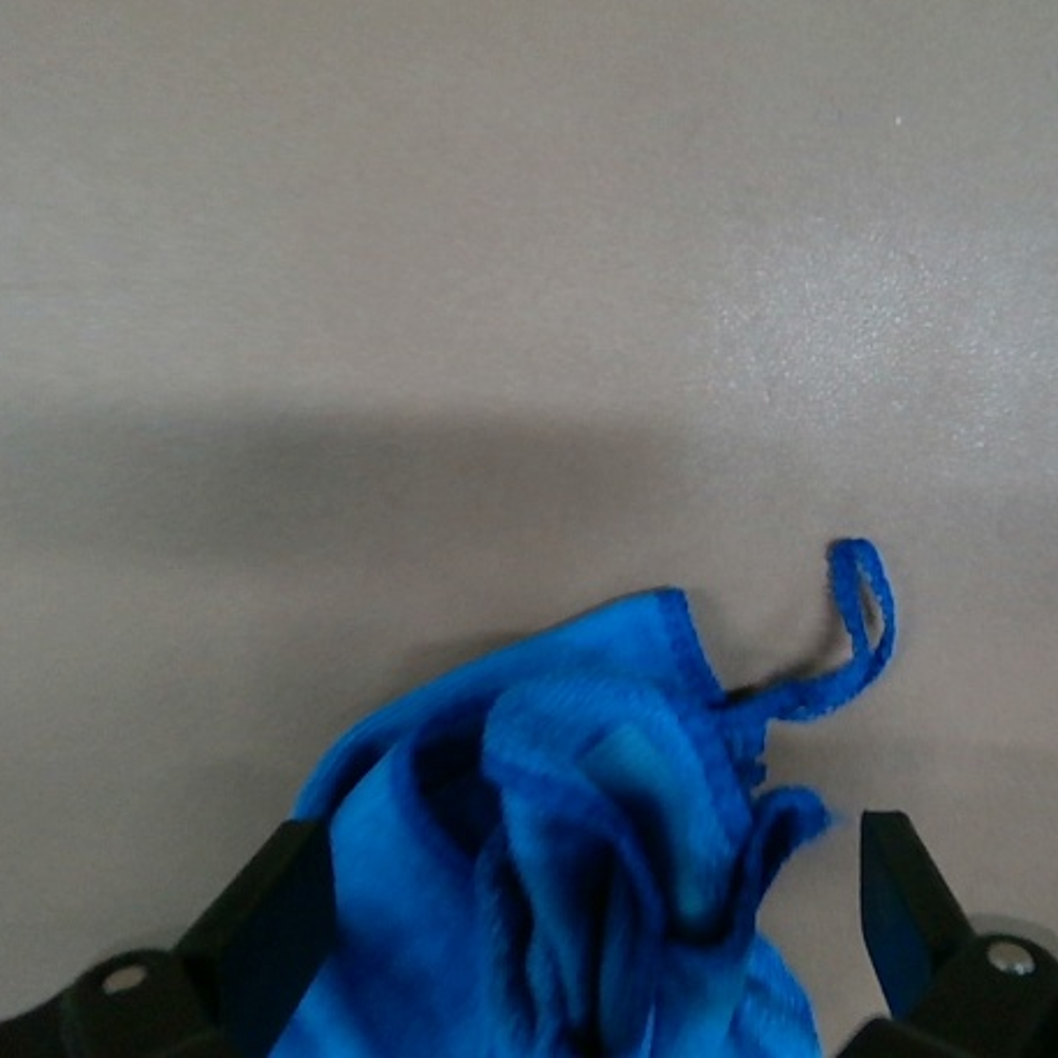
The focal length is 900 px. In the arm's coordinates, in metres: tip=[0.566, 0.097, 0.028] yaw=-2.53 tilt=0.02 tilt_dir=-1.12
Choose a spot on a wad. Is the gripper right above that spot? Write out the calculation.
Wad: at (561, 876)
Going straight down, the gripper lands at: (597, 832)
Error right in the picture ≈ -0.006 m
Error up in the picture ≈ -0.001 m
Picture right, in the arm's axes = (cos(yaw), sin(yaw)) = (cos(-2.53), sin(-2.53)) = (-0.819, -0.574)
Picture up, in the arm's axes = (-sin(yaw), cos(yaw)) = (0.574, -0.819)
Move = error right × picture right + error up × picture up = -0.006 × (-0.819, -0.574) + (-0.001) × (0.574, -0.819) = (0.004, 0.004) m
Goal = tip + move = (0.566, 0.097) + (0.004, 0.004) = (0.570, 0.101) m
Distance to move = √(0.004² + 0.004²) = 0.006 m
Lined up (within 0.02 m)? 0.006 < 0.02, so yes
